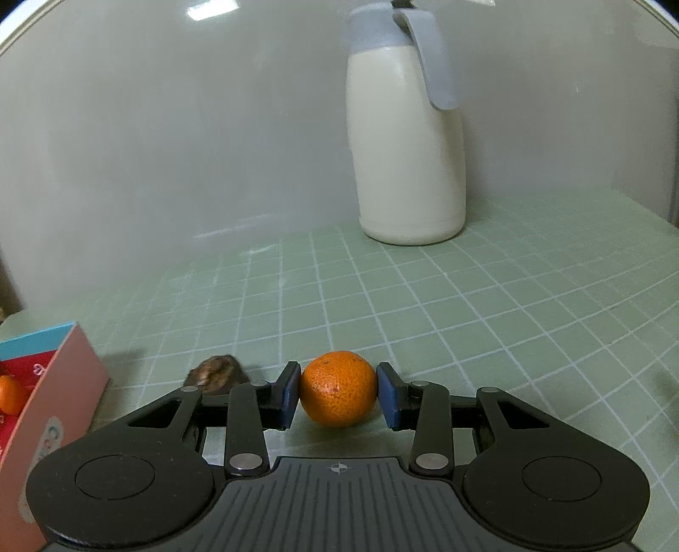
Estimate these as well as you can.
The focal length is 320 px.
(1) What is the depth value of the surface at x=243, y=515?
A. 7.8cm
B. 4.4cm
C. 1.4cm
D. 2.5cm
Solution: B. 4.4cm
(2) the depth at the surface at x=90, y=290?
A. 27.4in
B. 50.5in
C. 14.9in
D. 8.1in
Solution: C. 14.9in
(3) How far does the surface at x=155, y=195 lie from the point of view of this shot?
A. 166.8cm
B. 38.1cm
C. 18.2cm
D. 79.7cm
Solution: B. 38.1cm
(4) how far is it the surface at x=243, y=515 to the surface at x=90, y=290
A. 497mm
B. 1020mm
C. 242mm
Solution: A. 497mm
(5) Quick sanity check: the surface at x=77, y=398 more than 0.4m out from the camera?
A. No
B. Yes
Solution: A. No
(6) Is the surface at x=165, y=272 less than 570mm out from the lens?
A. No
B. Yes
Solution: B. Yes
